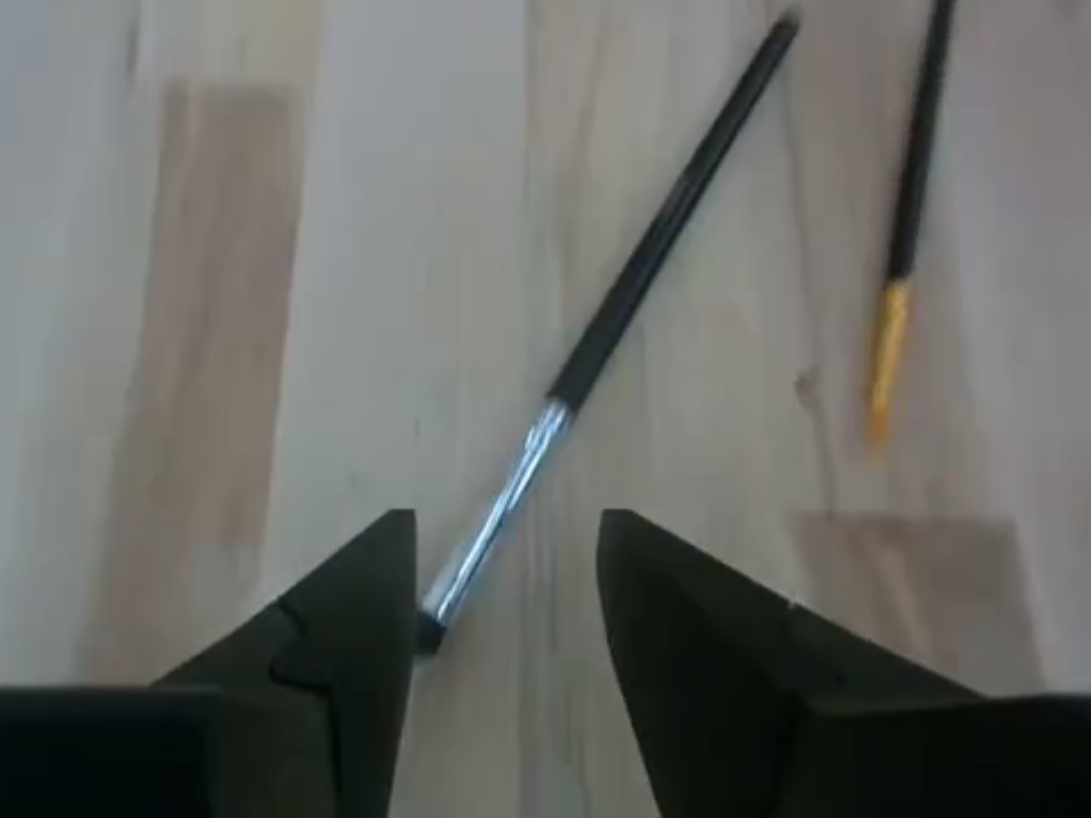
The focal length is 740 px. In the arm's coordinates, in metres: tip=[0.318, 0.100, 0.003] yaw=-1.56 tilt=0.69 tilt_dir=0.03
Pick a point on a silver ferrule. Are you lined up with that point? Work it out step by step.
Silver ferrule: pixel (507, 496)
Spot straight below the gripper: (516, 561)
Error right in the picture ≈ -0.001 m
Error up in the picture ≈ 0.011 m
Picture right, in the arm's axes = (cos(yaw), sin(yaw)) = (cos(-1.56), sin(-1.56)) = (0.011, -1.000)
Picture up, in the arm's axes = (-sin(yaw), cos(yaw)) = (1.000, 0.011)
Move = error right × picture right + error up × picture up = -0.001 × (0.011, -1.000) + 0.011 × (1.000, 0.011) = (0.011, 0.001) m
New position = tip + move = (0.318, 0.100) + (0.011, 0.001) = (0.329, 0.101) m
Length of the move = √(0.011² + 0.001²) = 0.011 m
Lined up (within 0.02 m)? 0.011 < 0.02, so yes
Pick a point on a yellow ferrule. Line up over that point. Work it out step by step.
Yellow ferrule: pixel (892, 337)
Spot straight below the gripper: (516, 561)
Error right in the picture ≈ 0.073 m
Error up in the picture ≈ 0.042 m
Picture right, in the arm's axes = (cos(yaw), sin(yaw)) = (cos(-1.56), sin(-1.56)) = (0.011, -1.000)
Picture up, in the arm's axes = (-sin(yaw), cos(yaw)) = (1.000, 0.011)
Move = error right × picture right + error up × picture up = 0.073 × (0.011, -1.000) + 0.042 × (1.000, 0.011) = (0.043, -0.073) m
New position = tip + move = (0.318, 0.100) + (0.043, -0.073) = (0.361, 0.027) m
Length of the move = √(0.043² + (-0.073)²) = 0.085 m
Lined up before moving (within 0.02 m)? 0.085 ≥ 0.02, so no
